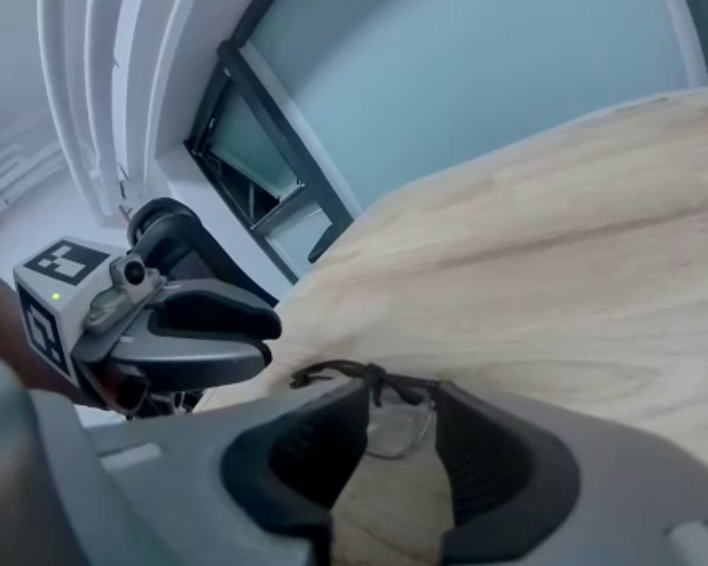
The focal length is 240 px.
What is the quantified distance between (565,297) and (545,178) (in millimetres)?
207

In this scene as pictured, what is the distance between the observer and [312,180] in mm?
1190

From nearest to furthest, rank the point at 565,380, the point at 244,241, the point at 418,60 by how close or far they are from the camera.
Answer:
the point at 565,380 < the point at 418,60 < the point at 244,241

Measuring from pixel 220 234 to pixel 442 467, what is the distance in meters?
2.04

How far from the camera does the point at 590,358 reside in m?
0.09

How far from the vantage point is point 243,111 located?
49.85 inches

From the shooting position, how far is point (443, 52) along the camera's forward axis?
58.8 cm

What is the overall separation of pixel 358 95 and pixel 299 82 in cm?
33.5

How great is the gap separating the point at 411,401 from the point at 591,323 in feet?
0.39

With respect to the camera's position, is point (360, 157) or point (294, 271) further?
point (294, 271)

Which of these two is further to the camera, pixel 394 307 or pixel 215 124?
pixel 215 124

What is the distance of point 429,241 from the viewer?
288 millimetres

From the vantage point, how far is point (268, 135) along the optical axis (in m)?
1.12

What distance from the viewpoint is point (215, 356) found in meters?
0.14

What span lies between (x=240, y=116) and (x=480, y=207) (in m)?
1.68

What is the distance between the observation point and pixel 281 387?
0.24 meters

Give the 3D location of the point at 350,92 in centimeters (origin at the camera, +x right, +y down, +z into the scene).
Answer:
(-4.4, -81.6, 86.8)

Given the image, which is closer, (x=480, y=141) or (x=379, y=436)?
(x=379, y=436)

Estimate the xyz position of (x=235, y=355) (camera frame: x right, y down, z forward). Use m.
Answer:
(-0.071, 0.043, 0.140)

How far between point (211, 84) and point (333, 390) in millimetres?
1791

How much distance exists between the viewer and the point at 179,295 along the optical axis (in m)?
0.18

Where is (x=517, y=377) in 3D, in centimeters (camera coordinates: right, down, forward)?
(8.6, 5.4, 10.8)

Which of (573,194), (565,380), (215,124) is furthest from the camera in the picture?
(215,124)
